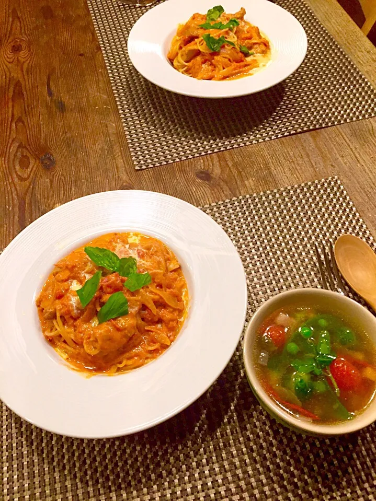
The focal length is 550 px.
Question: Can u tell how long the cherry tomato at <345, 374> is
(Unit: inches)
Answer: 1.2

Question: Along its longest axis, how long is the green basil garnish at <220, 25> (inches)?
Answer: 2.3

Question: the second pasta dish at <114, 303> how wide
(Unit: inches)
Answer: 6.0

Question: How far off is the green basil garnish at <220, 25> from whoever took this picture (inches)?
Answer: 32.5

